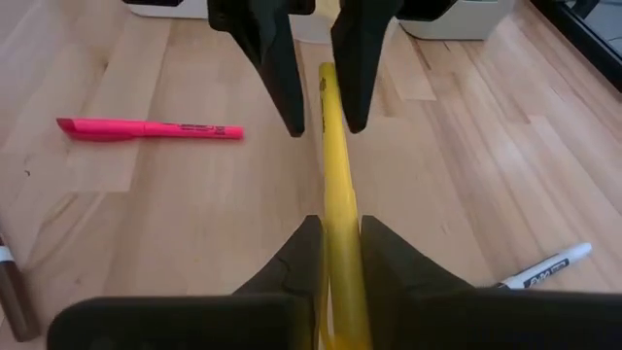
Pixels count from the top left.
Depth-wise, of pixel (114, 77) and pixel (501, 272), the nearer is pixel (501, 272).
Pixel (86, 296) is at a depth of 17.8 cm.
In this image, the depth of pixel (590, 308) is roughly 3.6 cm.
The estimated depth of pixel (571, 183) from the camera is 27.9 cm.
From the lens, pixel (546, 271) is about 21.8 cm away.
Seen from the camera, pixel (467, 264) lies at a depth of 22.0 cm.
